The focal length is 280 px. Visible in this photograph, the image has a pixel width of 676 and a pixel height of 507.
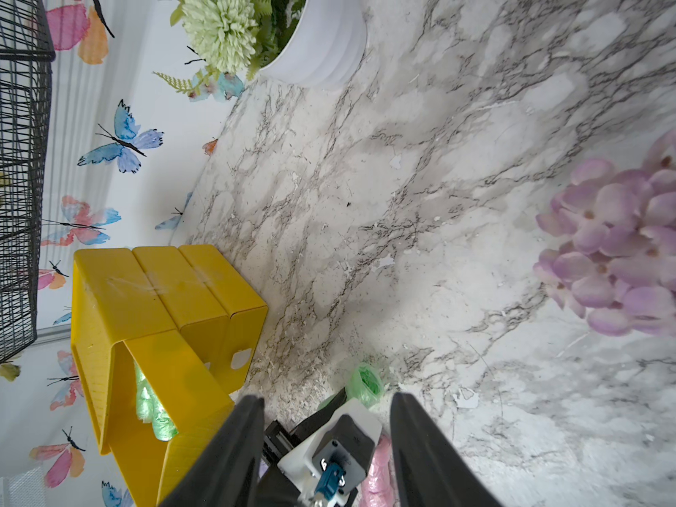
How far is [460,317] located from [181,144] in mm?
548

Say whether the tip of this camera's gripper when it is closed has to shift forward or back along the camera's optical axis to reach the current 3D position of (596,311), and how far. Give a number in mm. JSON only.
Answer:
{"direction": "forward", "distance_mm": 73}

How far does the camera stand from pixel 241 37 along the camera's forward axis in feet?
0.783

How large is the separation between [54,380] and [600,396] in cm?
109.9

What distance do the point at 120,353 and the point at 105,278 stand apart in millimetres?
119

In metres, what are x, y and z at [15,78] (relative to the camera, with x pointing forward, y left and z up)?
(0.301, 0.373, 0.189)

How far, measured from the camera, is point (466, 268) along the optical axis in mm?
290

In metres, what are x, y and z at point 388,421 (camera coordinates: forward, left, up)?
(0.353, -0.060, -0.191)

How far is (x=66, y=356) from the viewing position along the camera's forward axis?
2.462ft

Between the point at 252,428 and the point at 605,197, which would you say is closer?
the point at 252,428

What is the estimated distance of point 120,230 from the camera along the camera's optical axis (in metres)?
0.614

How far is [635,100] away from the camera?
217mm

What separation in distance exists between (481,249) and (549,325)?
0.079m

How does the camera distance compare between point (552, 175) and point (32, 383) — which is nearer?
point (552, 175)

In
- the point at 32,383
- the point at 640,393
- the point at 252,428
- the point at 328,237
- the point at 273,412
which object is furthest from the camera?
the point at 32,383

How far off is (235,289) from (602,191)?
45.5cm

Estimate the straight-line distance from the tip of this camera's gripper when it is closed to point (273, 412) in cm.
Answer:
45.6

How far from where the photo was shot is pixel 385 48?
0.327 meters

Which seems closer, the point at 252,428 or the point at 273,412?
the point at 252,428

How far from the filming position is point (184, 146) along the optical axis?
1.747 ft

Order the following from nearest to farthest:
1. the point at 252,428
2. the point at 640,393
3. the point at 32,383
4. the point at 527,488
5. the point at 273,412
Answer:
the point at 252,428 → the point at 640,393 → the point at 527,488 → the point at 273,412 → the point at 32,383

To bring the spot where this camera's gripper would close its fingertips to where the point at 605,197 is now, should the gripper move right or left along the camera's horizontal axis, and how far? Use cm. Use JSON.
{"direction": "right", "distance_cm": 13.8}

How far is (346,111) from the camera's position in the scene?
366 mm

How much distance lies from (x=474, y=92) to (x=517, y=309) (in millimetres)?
192

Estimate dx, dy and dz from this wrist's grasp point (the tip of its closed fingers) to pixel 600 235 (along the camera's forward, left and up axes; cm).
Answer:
(5.9, -13.9, 5.9)

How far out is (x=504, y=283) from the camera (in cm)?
27.2

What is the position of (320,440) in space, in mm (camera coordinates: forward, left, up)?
(226, 14, -138)
